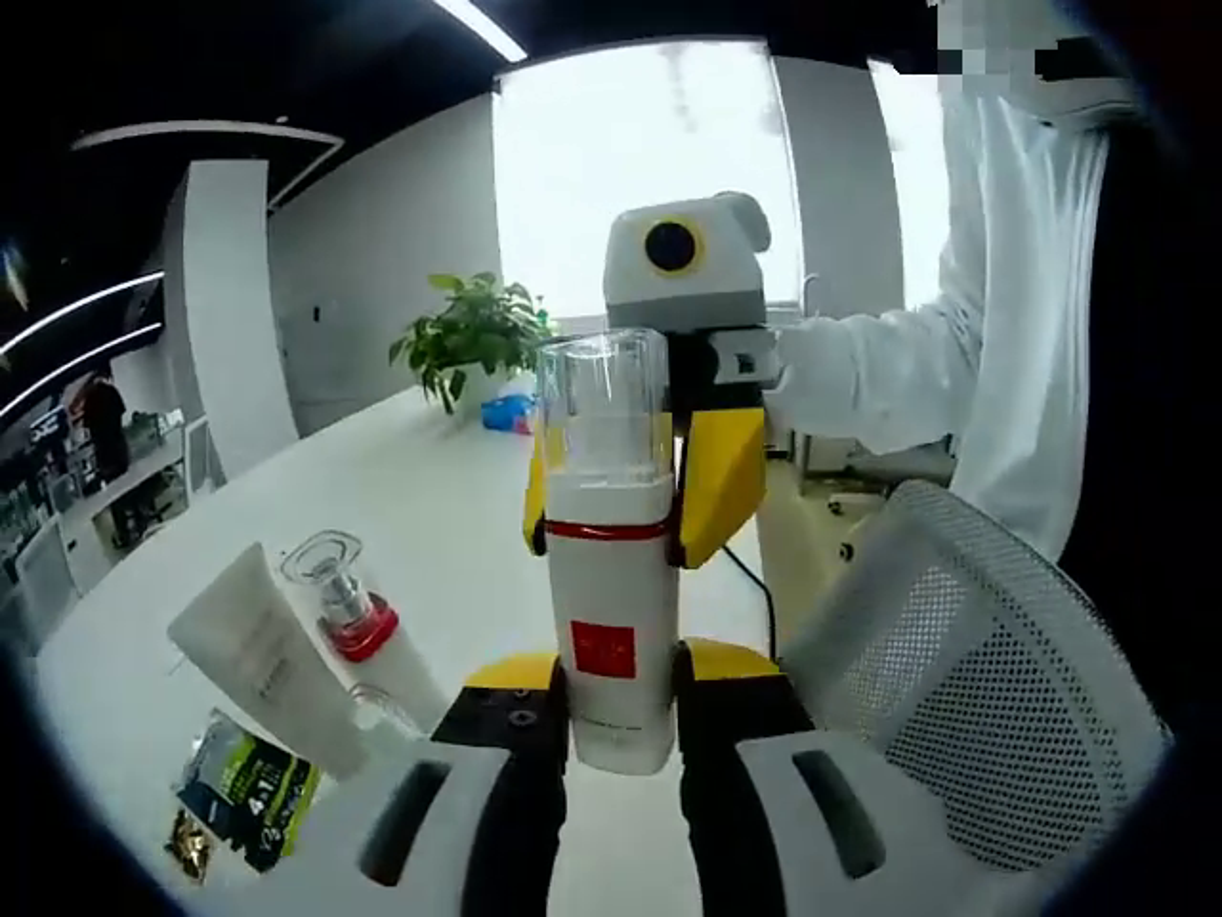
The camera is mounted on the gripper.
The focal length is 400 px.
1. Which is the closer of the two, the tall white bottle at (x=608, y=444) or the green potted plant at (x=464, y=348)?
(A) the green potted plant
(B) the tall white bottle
B
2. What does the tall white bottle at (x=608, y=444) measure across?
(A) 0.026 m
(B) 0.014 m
A
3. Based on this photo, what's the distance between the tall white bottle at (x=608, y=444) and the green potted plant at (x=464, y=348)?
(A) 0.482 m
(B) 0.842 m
B
